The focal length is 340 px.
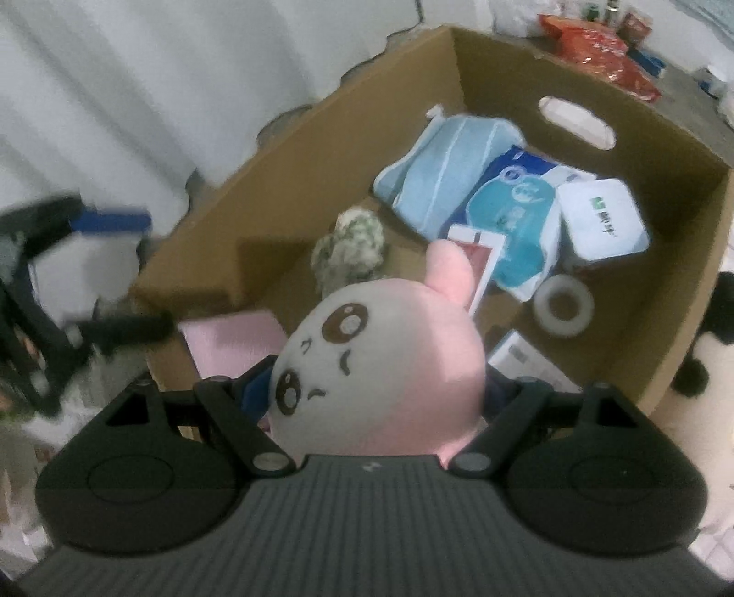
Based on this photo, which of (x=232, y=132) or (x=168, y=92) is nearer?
(x=168, y=92)

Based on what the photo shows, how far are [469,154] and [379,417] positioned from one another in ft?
0.805

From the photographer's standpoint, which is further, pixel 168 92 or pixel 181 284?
pixel 168 92

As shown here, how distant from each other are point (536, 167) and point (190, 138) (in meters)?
0.974

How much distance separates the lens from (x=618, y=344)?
0.211 metres

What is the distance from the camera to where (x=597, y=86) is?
193mm

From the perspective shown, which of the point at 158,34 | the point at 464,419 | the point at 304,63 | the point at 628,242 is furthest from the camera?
the point at 304,63

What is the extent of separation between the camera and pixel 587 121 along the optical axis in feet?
0.755

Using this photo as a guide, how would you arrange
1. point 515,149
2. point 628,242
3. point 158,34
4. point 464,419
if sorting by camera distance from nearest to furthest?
point 464,419
point 628,242
point 515,149
point 158,34

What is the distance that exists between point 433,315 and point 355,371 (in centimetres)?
2.9

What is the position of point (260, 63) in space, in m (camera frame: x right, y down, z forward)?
(-0.321, -0.656, 0.857)

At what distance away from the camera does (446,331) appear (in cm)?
10.1

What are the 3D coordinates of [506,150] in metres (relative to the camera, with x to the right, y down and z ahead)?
(0.123, -0.117, 0.277)

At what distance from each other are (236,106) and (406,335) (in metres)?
1.065

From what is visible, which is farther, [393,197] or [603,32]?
[603,32]

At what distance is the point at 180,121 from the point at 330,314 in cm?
99.8

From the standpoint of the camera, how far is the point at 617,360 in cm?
19.6

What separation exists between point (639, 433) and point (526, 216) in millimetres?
197

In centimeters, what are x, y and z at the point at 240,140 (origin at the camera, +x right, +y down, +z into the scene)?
(-40.8, -45.4, 99.4)

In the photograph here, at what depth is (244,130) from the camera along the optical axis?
38.77 inches

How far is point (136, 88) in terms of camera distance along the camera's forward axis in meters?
0.665

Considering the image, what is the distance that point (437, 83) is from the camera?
27.9cm

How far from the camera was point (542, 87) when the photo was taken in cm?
23.8
